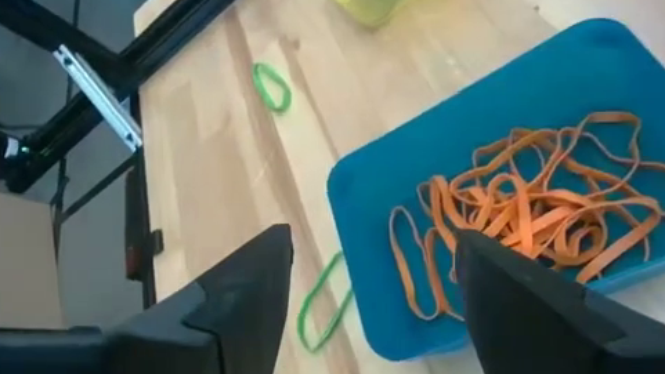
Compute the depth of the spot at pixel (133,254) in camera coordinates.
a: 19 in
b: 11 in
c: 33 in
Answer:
a
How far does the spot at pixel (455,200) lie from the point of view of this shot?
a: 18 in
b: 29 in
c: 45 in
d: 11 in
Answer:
d
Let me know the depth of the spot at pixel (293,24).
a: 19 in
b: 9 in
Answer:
a
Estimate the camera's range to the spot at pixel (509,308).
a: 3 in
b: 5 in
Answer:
a
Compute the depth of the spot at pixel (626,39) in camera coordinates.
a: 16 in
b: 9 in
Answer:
b
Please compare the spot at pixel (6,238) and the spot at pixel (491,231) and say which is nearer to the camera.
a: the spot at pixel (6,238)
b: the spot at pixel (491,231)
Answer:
b
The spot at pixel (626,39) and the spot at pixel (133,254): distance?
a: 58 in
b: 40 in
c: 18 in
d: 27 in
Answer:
c
